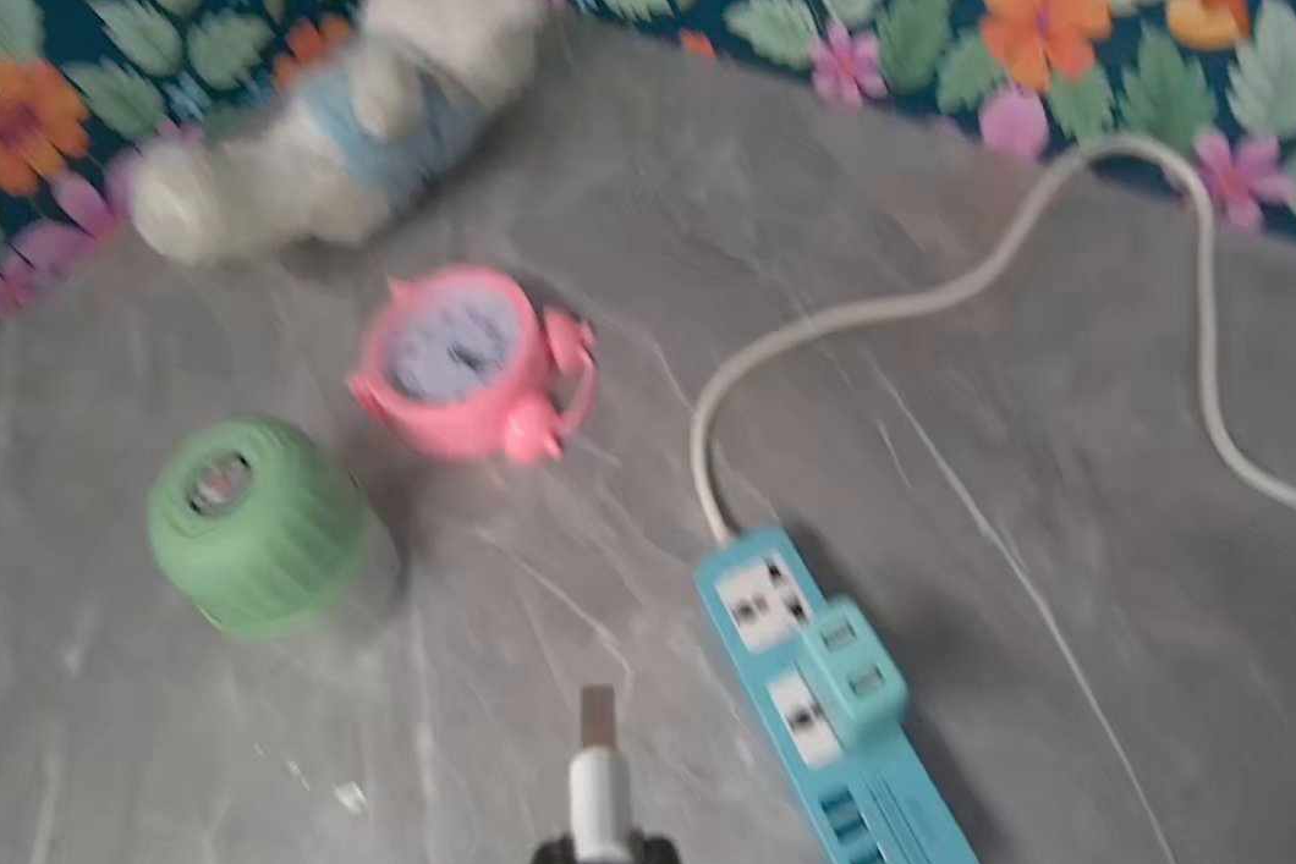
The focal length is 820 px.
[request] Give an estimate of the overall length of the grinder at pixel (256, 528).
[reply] about 124 millimeters
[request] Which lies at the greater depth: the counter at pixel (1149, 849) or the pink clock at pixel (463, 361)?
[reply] the pink clock
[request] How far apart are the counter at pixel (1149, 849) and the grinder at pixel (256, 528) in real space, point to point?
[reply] about 390 millimeters
